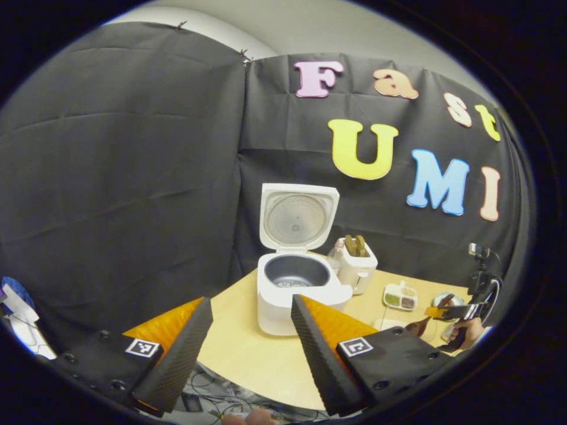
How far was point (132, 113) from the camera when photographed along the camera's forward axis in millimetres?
466

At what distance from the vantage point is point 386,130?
786 millimetres

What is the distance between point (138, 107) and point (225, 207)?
0.808 m

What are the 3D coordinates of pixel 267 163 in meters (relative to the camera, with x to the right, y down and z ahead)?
(-0.090, -0.336, 1.101)

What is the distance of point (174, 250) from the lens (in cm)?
80.5

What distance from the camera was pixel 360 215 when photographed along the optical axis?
3.160 ft

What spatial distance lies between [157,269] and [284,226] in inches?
25.73

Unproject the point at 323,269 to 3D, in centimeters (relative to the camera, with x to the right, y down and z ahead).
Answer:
(15.0, 22.9, 63.6)

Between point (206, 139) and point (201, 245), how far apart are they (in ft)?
2.197

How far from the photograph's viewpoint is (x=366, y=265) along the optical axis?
65.1cm

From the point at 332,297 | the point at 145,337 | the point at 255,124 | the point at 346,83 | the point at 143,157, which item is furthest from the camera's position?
the point at 255,124

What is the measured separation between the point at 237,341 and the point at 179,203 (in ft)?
2.359

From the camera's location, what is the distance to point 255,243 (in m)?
1.237

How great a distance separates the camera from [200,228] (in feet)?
3.102

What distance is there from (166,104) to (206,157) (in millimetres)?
397

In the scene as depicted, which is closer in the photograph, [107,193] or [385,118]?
[107,193]

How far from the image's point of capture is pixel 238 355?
36.8 centimetres

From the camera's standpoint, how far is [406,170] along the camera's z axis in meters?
0.796

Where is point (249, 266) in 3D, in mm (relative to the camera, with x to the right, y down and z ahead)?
(-240, 443, 1298)

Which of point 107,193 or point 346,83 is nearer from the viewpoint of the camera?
point 107,193

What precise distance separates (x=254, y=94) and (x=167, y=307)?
1621 millimetres

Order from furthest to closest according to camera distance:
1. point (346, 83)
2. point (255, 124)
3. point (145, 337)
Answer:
1. point (255, 124)
2. point (346, 83)
3. point (145, 337)

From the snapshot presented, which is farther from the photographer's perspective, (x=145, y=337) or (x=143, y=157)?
(x=143, y=157)
